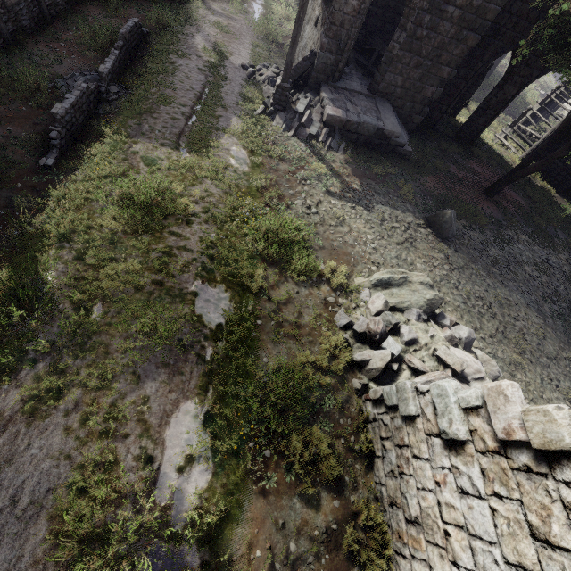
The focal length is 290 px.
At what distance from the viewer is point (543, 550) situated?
271cm

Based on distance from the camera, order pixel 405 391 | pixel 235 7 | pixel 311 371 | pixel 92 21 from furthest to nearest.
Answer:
pixel 235 7
pixel 92 21
pixel 311 371
pixel 405 391

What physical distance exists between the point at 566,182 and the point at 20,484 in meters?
25.2

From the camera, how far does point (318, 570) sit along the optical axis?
437 cm

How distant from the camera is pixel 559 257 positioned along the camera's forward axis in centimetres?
1296

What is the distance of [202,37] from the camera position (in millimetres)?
13633

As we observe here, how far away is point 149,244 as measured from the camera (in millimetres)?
6695

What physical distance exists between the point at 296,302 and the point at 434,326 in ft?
12.1

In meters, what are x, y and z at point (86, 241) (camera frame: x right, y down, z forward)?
(-4.34, -0.96, 6.24)

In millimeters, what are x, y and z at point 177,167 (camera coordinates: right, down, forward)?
(-3177, -3494, 8438)

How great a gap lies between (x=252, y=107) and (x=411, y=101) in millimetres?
7695

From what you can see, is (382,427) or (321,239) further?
(321,239)

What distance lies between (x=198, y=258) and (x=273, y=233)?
1.96 metres

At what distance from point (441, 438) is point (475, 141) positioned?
758 inches

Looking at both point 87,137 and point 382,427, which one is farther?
point 87,137

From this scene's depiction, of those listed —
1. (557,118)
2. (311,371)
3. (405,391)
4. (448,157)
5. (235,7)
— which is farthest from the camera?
(557,118)

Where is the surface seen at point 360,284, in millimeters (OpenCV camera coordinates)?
(2086, -37, 7898)

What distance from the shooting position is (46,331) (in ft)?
16.1

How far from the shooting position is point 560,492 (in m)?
2.65

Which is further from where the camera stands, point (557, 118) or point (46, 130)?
point (557, 118)

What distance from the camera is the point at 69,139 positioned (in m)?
7.76

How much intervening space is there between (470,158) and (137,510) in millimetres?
19960

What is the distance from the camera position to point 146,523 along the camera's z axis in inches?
158
